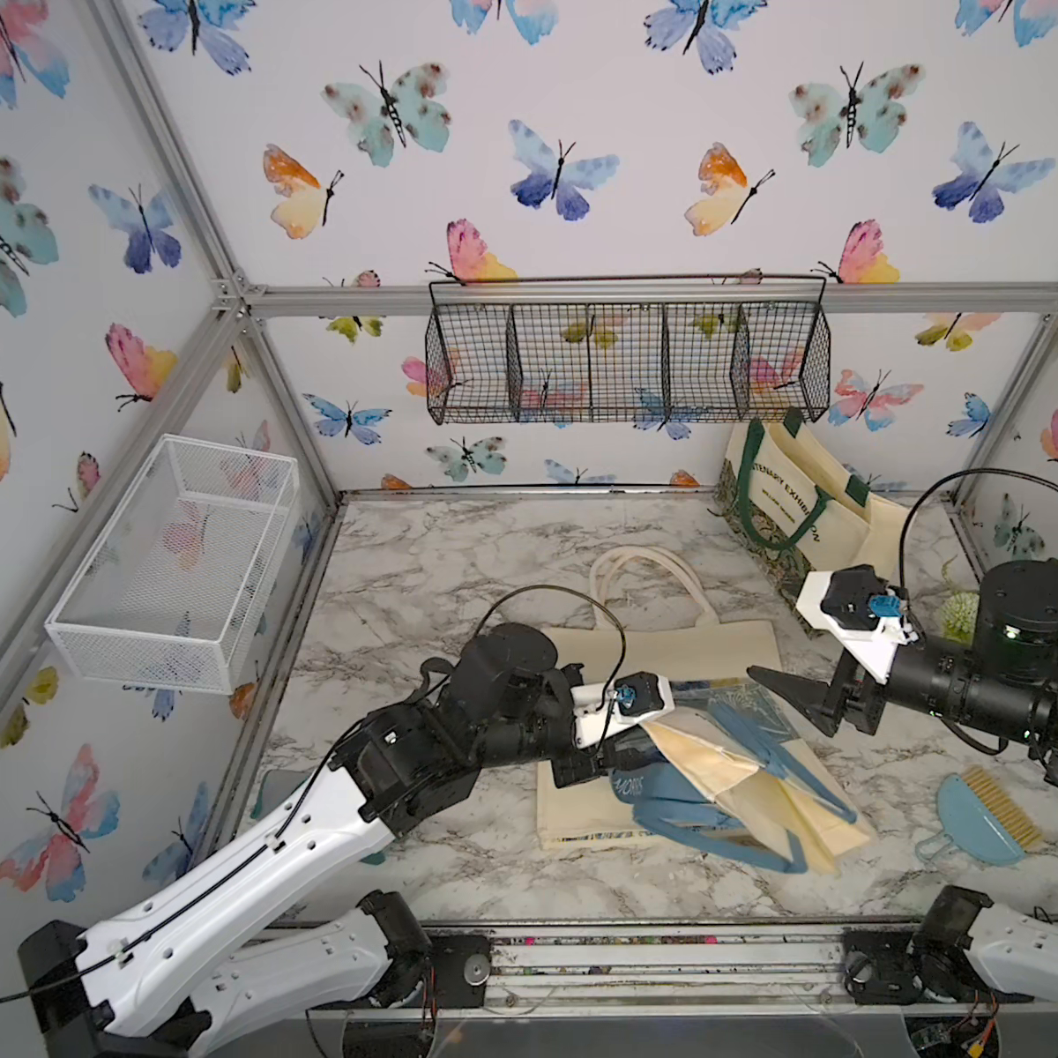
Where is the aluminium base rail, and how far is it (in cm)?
(895, 969), 75.0 cm
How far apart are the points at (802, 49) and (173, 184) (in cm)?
76.8
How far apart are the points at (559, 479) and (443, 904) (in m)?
0.744
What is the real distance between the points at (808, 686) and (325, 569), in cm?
91.5
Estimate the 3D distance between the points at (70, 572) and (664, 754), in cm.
57.6
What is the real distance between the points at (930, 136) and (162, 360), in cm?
99.6
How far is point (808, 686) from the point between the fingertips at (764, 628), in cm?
8.0
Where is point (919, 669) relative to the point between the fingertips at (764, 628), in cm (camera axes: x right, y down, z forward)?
8.8, 2.0, -8.8
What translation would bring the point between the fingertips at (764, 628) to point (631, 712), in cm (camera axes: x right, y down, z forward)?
-11.1, 6.7, -1.4
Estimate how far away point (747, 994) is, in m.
0.748
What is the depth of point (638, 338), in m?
0.985
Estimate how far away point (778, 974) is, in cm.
76.0
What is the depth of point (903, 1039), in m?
0.716
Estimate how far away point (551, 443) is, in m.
1.190
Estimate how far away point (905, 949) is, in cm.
76.2
